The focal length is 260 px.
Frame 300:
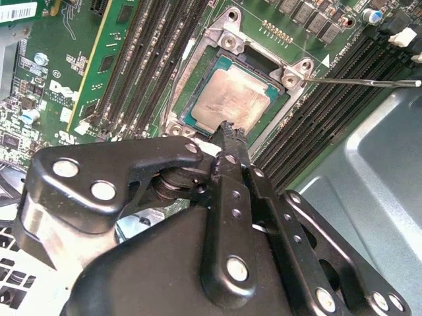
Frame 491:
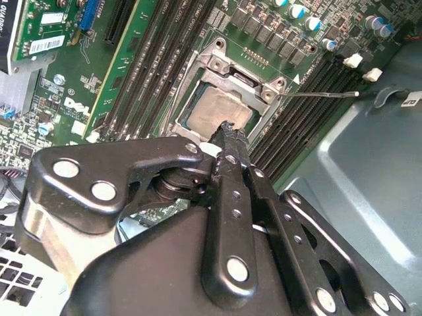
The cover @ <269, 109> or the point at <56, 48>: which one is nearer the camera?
The point at <56, 48>.
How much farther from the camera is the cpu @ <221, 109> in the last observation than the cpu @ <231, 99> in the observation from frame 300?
1.3 inches.
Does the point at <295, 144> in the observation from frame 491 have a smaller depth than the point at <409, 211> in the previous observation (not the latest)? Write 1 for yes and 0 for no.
0
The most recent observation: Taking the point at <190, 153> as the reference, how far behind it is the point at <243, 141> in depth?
About 1.8 inches.
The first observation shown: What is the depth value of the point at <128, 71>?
About 6.6 inches.
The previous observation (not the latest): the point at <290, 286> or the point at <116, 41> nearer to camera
The point at <290, 286>.
